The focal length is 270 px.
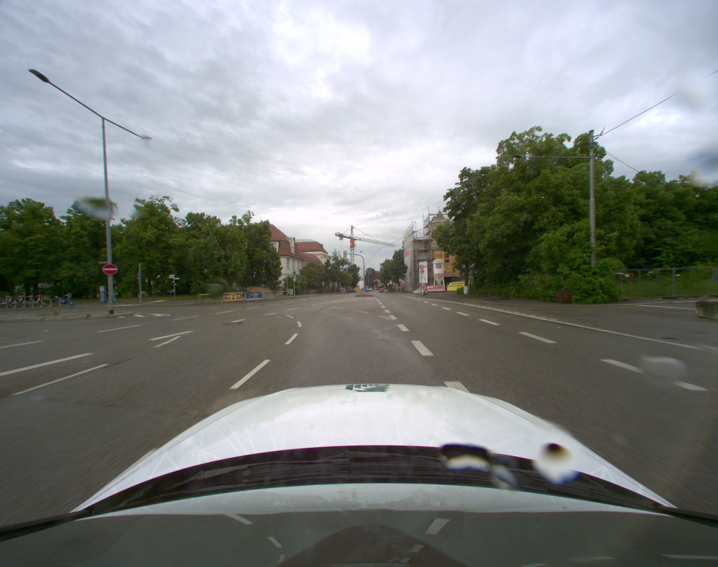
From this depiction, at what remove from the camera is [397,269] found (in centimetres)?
5923

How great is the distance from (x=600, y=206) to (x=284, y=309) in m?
24.4

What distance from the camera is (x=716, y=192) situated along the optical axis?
33315 mm

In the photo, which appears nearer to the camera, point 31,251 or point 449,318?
point 449,318

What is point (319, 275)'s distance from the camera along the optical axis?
6748 cm

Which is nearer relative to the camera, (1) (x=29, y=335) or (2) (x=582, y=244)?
(1) (x=29, y=335)

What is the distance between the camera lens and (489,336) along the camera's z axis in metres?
7.39

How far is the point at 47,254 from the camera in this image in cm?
3171

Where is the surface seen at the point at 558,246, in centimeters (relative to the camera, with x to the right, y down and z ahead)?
(1270, -228, 1753)

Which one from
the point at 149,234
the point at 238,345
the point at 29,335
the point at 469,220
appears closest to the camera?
the point at 238,345

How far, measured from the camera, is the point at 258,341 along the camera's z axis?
726 cm

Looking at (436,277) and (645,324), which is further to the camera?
(436,277)

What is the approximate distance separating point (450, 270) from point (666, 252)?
3155cm

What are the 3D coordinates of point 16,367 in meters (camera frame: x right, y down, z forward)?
(-7.02, 1.70, 5.44)

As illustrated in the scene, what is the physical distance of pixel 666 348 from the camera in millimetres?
5992

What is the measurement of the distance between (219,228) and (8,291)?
106 ft

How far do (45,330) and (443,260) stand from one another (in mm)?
52321

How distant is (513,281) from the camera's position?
26.0 metres

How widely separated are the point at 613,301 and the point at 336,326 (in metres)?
17.7

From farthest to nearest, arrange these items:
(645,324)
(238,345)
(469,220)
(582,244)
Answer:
(469,220) > (582,244) > (645,324) > (238,345)

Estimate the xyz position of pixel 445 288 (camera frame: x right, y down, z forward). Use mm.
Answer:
(16839, 1234, 55582)

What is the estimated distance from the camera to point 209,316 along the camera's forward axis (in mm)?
13663

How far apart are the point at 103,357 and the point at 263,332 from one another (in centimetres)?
372
